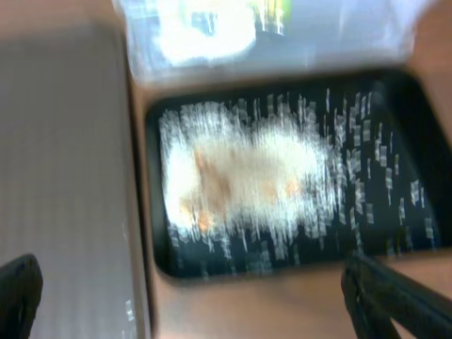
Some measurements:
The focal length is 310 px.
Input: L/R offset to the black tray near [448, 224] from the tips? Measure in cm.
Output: right 23.9 cm
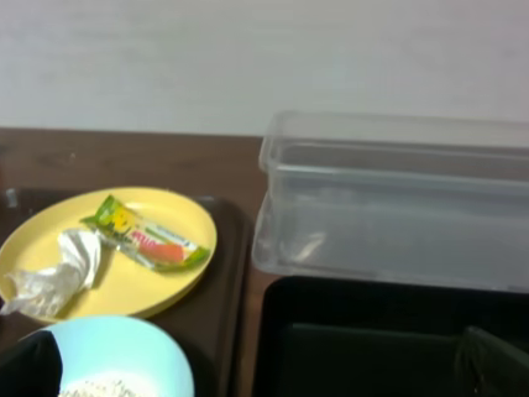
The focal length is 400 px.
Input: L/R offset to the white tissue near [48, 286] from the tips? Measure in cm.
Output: left 14.4 cm
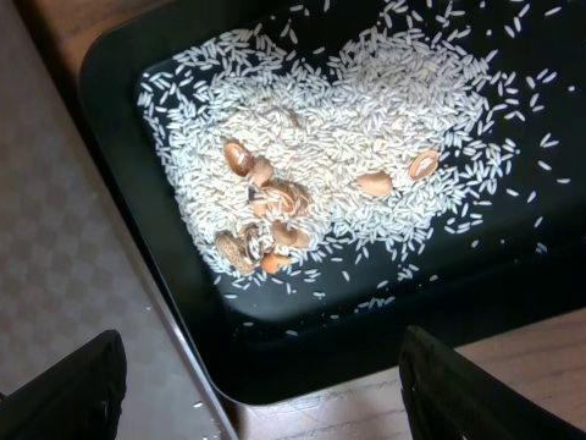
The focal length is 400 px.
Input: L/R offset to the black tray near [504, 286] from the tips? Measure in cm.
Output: right 13.2 cm
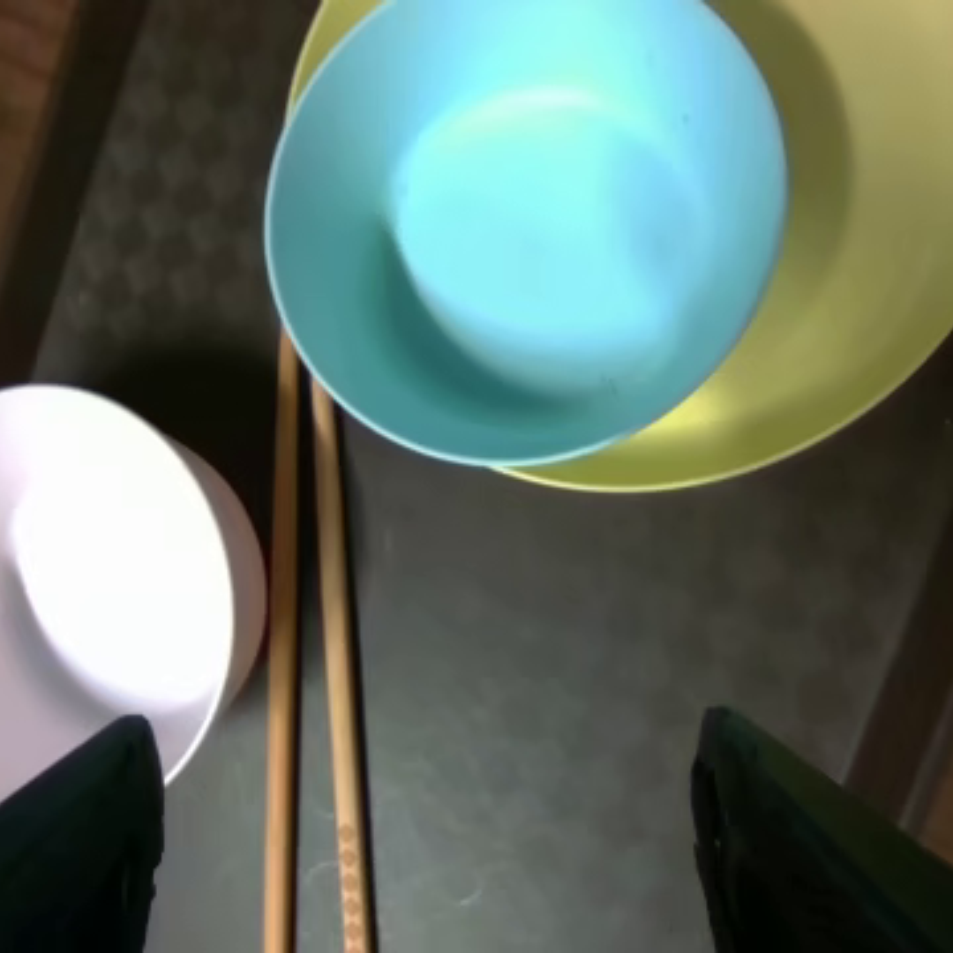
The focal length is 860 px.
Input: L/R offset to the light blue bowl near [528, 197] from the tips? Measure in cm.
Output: right 3.2 cm
